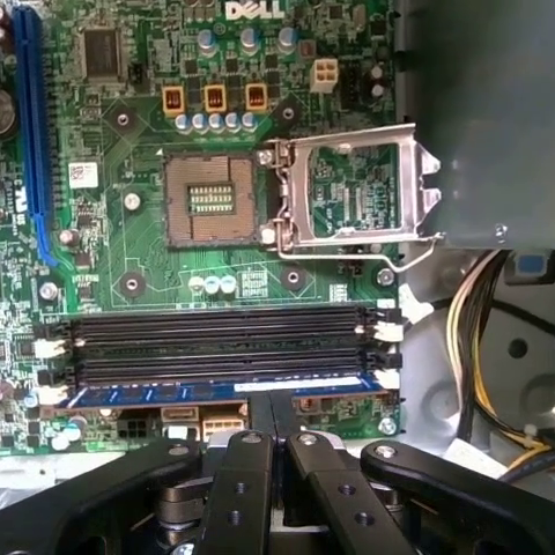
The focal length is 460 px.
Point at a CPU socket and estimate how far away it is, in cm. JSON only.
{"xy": [209, 199], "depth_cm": 20.9}
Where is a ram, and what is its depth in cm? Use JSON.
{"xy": [156, 392], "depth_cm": 19.8}
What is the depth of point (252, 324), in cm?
21.0
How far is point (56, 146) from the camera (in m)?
0.206
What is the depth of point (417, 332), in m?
0.225
